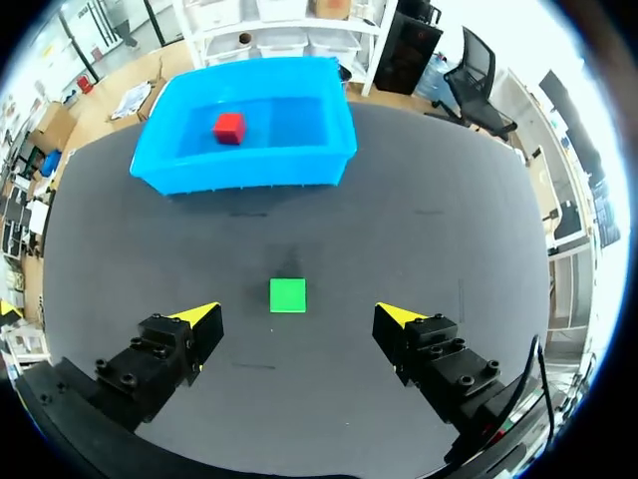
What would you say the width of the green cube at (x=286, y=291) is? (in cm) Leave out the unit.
2.9
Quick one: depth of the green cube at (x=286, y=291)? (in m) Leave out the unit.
0.170
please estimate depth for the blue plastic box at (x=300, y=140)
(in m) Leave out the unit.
0.240
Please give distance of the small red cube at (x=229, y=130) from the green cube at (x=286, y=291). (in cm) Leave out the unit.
18.4
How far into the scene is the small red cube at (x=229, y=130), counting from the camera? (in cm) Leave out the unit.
20.8
